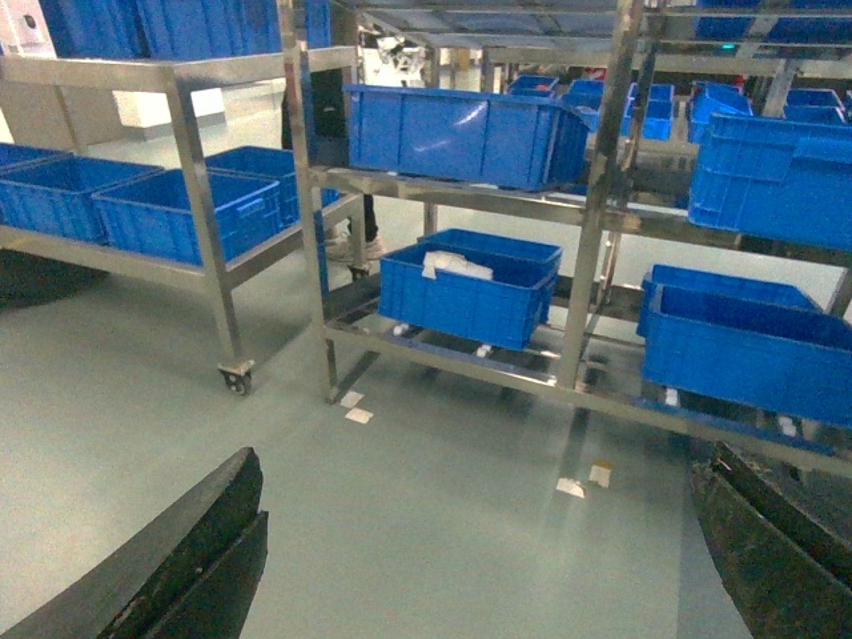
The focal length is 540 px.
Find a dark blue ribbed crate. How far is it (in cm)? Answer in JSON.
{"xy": [752, 353], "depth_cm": 112.2}
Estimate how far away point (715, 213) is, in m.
0.812
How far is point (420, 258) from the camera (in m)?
1.577
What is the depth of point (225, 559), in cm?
8.5
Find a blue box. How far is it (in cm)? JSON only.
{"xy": [503, 140], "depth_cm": 106.4}
